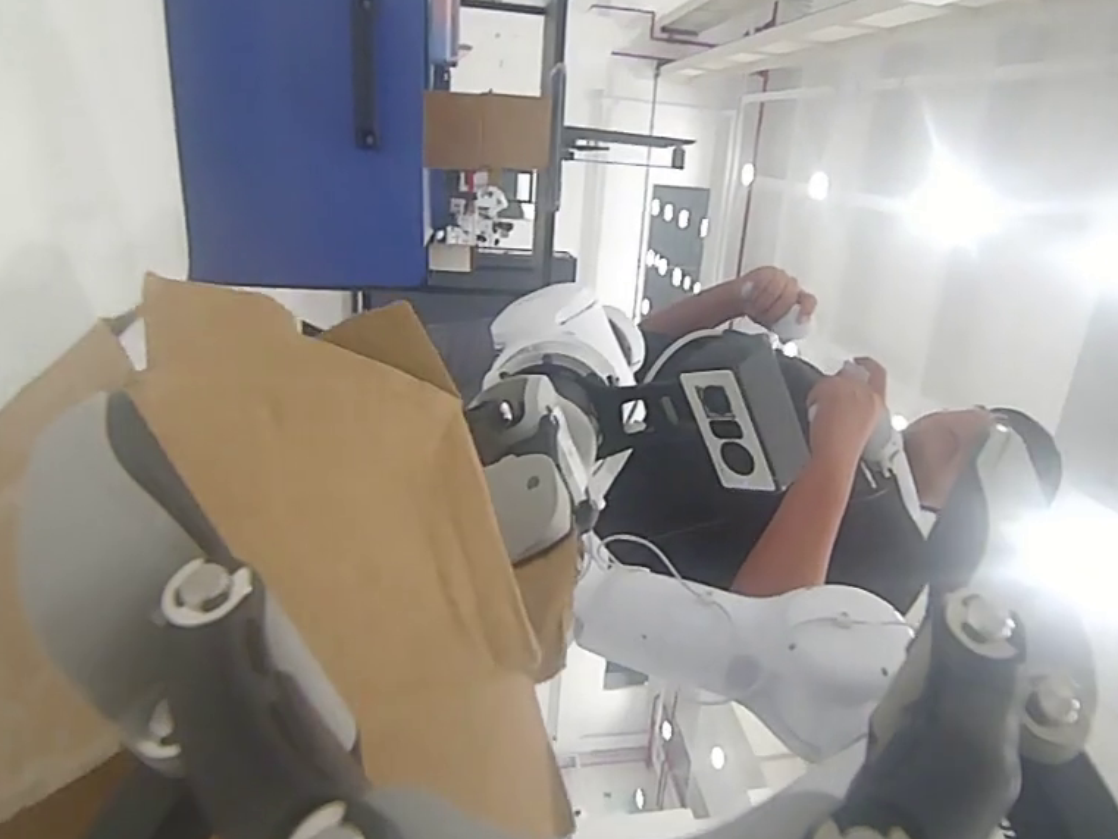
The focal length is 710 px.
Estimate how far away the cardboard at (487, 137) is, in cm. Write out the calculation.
Actual size ~ 8.2 cm
Edges: (487, 168), (489, 93)
Size in the image = sqrt((489 - 487)**2 + (168 - 93)**2) = 75 px
Depth = focal length * actual size / size in the image = 710 * 8.2 / 75 = 77.6 cm
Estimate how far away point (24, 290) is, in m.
0.363
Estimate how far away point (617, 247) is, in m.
7.395
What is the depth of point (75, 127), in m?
0.409
